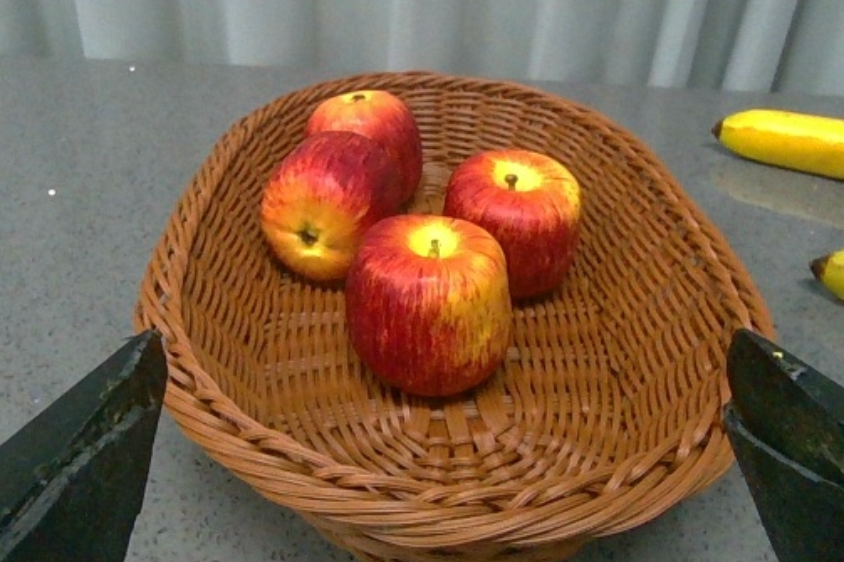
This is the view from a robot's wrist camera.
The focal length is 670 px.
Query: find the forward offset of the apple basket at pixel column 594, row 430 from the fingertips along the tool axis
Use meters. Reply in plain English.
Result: Projected onto the approach axis, the distance from the fingertips to the apple basket at pixel column 594, row 430 comes to 0.10 m.
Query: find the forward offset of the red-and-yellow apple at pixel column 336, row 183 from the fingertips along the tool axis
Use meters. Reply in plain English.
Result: Projected onto the approach axis, the distance from the fingertips to the red-and-yellow apple at pixel column 336, row 183 comes to 0.19 m.
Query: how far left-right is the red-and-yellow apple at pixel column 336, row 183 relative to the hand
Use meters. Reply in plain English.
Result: The TCP must translate sideways to align with the red-and-yellow apple at pixel column 336, row 183, by 0.03 m left.
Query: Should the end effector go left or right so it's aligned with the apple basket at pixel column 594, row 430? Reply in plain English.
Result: With respect to the fingers, the apple basket at pixel column 594, row 430 is located on the right.
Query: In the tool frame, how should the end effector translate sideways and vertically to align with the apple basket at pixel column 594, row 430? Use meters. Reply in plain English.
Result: The alignment correction needed for the apple basket at pixel column 594, row 430 in the gripper's own frame is 0.08 m right and 0.14 m down.
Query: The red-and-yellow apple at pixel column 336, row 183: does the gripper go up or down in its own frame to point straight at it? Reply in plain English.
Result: In the gripper's frame, the vertical direction toward the red-and-yellow apple at pixel column 336, row 183 is down.
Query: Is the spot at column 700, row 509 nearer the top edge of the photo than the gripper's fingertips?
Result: No.
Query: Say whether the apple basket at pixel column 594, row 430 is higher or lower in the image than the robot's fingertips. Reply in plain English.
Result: In the image, the apple basket at pixel column 594, row 430 appears lower than the robot's fingertips.
